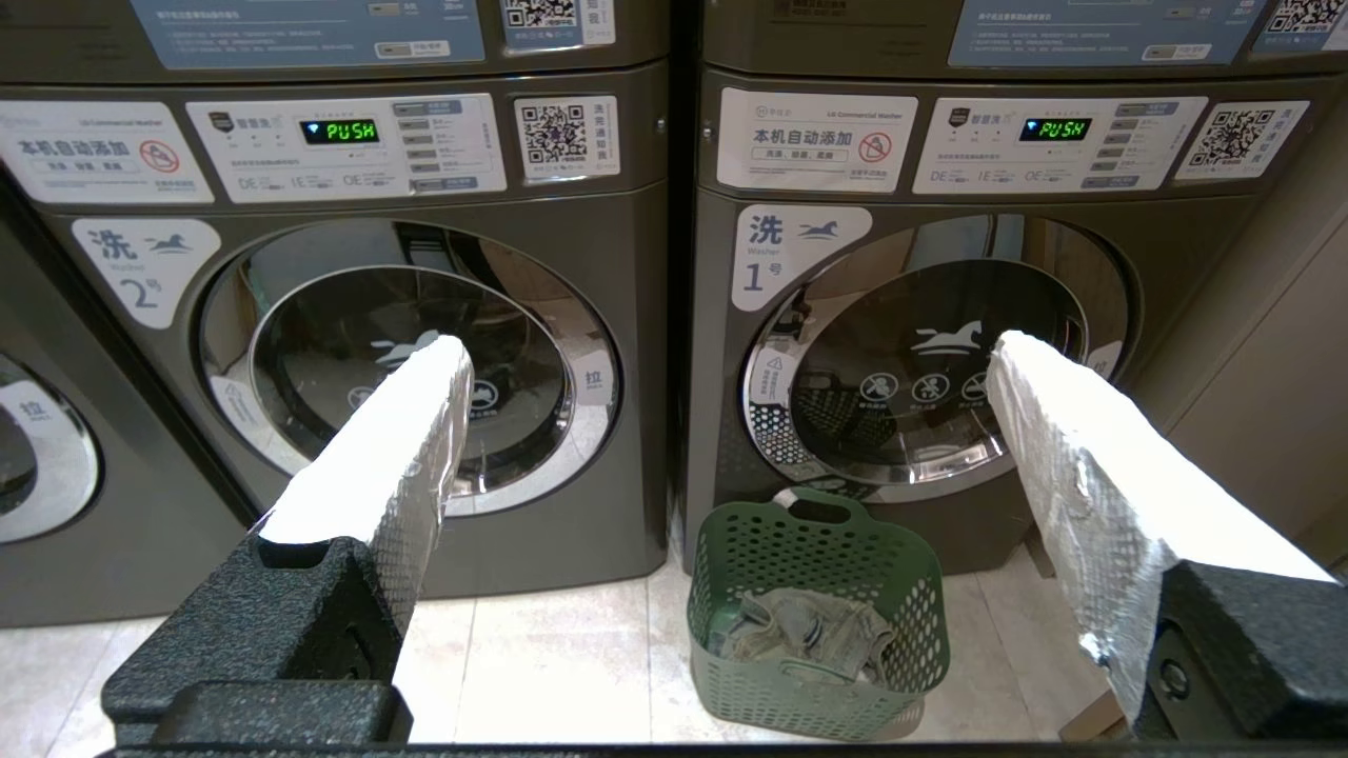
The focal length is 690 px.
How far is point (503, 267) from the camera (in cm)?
80.1
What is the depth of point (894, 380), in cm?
95.7
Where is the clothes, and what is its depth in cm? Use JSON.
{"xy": [800, 632], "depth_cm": 118.5}
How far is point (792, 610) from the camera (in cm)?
120.7
